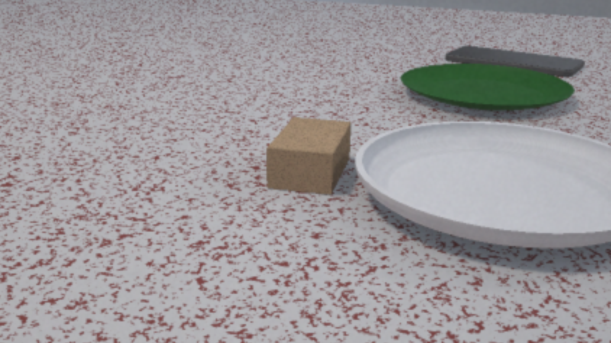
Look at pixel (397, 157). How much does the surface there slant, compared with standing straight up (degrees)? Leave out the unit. 61
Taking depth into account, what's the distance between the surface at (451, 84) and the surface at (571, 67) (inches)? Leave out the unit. 7
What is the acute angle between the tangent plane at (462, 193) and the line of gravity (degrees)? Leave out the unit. 90
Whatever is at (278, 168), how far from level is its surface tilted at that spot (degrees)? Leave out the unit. 90
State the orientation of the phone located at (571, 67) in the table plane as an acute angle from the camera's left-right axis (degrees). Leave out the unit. 33
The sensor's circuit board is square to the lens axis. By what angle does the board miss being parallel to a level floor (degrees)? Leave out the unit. 69
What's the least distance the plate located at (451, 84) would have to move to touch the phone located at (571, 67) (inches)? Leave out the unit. 2
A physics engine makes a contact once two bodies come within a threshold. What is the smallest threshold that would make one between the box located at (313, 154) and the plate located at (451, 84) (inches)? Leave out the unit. 6
